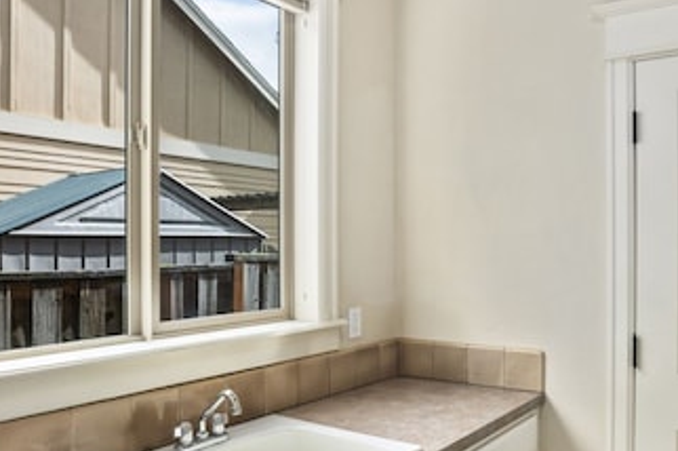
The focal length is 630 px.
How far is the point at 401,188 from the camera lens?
264cm

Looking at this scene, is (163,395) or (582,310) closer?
(163,395)

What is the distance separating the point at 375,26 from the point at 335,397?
1.47m

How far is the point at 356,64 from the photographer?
248cm

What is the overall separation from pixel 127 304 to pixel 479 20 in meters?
1.63

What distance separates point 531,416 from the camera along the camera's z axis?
2.14m

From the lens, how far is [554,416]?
85.8 inches

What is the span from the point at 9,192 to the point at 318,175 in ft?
3.23

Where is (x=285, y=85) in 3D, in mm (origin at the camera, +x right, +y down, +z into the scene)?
(-182, -512, 2361)

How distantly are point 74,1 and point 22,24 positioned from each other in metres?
0.17

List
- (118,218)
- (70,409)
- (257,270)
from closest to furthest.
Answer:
(70,409) → (118,218) → (257,270)

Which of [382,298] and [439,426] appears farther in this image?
[382,298]

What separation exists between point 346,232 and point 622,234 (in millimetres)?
1008

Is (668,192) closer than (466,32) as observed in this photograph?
Yes

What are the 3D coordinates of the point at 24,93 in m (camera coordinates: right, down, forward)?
(-0.76, -0.32, 1.68)

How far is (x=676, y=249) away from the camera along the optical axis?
1911 millimetres

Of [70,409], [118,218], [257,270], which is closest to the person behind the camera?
[70,409]

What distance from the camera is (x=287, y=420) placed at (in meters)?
1.95

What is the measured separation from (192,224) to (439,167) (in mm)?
1013

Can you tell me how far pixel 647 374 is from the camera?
1967 mm

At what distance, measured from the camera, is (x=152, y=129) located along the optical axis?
1903 millimetres

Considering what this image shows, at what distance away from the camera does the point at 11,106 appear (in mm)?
1651

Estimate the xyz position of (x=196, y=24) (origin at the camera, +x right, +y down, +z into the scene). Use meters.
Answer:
(-0.43, -0.63, 2.07)
